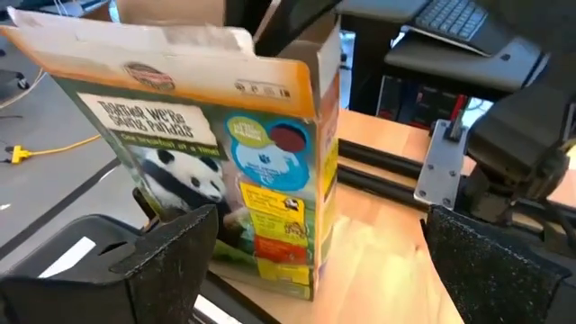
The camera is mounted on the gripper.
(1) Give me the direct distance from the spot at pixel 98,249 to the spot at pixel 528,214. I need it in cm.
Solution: Around 46.0 cm, point to point.
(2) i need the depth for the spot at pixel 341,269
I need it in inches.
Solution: I'd estimate 13.4 in.
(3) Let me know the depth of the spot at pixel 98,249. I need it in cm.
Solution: 20.1 cm, roughly.
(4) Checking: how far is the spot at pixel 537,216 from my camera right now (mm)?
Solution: The spot at pixel 537,216 sits about 357 mm away.
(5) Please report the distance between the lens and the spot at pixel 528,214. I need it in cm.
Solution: Looks like 36.0 cm.
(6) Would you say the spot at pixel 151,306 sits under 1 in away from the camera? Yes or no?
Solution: no
